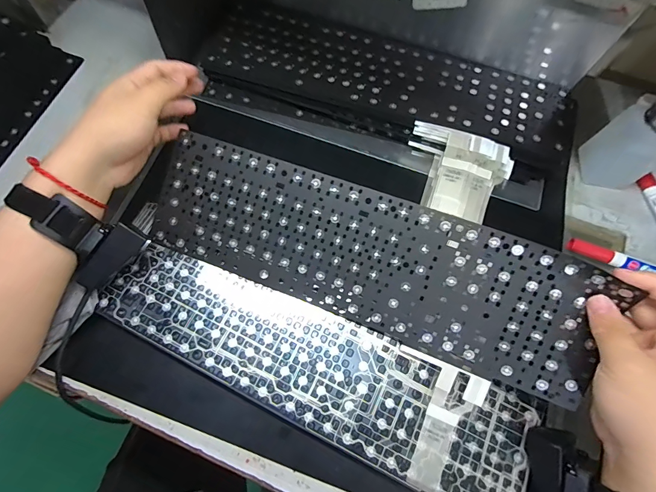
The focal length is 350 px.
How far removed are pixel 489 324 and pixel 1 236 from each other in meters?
0.418

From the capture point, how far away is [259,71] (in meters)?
0.456

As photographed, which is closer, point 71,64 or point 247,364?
point 247,364

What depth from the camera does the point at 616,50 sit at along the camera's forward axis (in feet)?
1.779

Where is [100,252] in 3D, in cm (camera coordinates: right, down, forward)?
(-21.5, 0.7, 31.8)

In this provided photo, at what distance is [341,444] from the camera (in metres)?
0.305

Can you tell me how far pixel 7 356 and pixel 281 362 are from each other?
237 millimetres

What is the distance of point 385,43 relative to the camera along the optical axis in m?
0.492

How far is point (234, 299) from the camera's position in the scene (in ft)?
1.140

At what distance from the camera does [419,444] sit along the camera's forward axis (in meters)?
0.311

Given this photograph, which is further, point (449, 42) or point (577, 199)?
point (449, 42)

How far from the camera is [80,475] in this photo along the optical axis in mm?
601

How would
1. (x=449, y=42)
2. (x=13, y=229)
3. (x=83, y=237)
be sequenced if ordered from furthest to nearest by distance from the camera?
(x=449, y=42)
(x=83, y=237)
(x=13, y=229)

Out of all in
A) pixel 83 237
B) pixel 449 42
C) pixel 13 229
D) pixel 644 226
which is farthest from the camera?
pixel 449 42

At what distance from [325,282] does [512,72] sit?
1.244 feet

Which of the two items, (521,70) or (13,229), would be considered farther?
(521,70)

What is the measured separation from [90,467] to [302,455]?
0.571m

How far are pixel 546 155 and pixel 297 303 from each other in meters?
0.329

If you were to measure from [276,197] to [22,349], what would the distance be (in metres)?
0.267

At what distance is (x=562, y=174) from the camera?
45.4cm

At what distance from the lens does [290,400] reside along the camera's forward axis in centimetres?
31.4

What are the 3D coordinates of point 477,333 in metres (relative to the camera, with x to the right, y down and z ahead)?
(0.132, 0.079, 0.322)

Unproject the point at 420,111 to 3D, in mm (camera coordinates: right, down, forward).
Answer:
(107, -158, 435)
